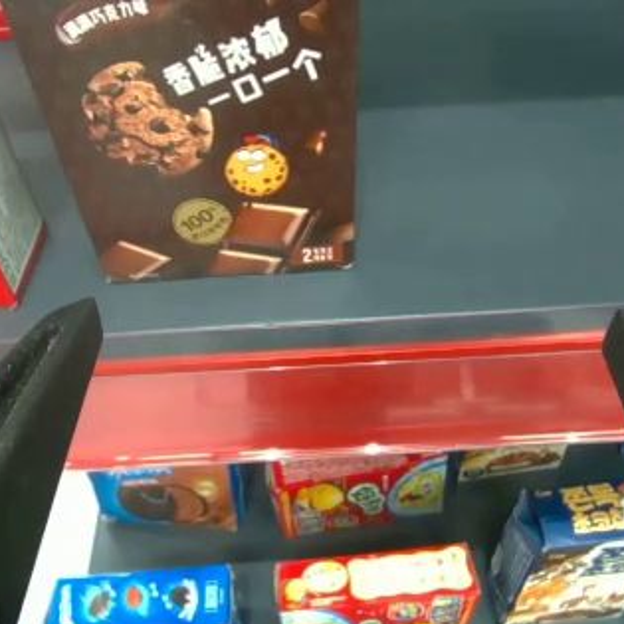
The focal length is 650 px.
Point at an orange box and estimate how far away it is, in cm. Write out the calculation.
Pixel: (377, 597)
Opposite edges: (279, 608), (478, 586)
Size in pixels = sqrt((478 - 279)^2 + (608 - 586)^2) = 200 px
Physical size: about 13.9 cm
Distance from the camera = focal length * physical size / size in pixels = 650 * 13.9 / 200 = 45.2 cm
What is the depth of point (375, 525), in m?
0.549
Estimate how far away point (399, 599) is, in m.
0.449
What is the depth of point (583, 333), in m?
0.216
